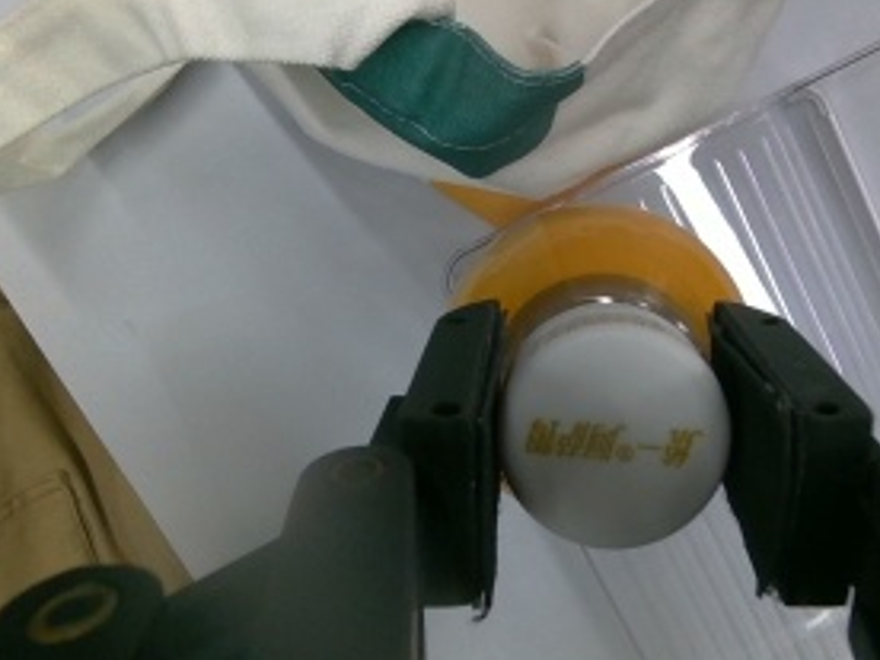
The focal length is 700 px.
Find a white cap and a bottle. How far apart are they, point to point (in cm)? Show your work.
White cap: at (616, 438), depth ≈ 8.6 cm
Bottle: at (616, 495), depth ≈ 8.8 cm
Offset across the image ≈ 0.8 cm
Depth offset = 8.8 - 8.6 = 0.2 cm
Distance = √(offset across the image² + depth offset²) = √(0.8² + 0.2²) = 0.8 cm
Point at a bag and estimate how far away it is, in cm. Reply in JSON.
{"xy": [495, 58], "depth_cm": 14.1}
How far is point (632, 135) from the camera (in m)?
0.188
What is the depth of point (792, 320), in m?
0.278
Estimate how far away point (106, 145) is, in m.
0.266
